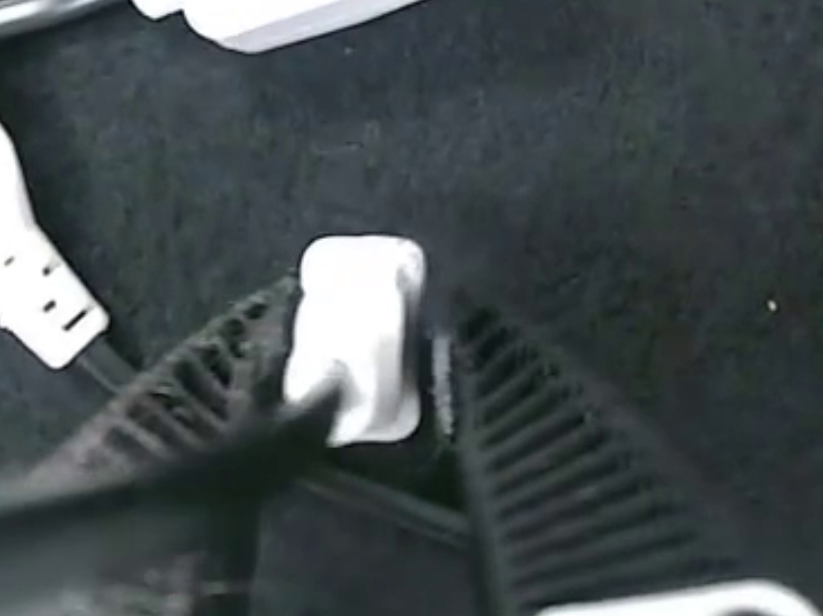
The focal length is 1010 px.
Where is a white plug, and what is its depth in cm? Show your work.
Pixel: (360, 329)
Edges: (351, 444), (358, 237)
Span in pixels = sqrt((358 - 351)^2 + (444 - 237)^2) = 207 px
True span: about 2.5 cm
Distance = focal length * true span / span in pixels = 1010 * 2.5 / 207 = 12.2 cm
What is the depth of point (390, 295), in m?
0.125
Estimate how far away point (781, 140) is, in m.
0.140
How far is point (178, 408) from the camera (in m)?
0.110
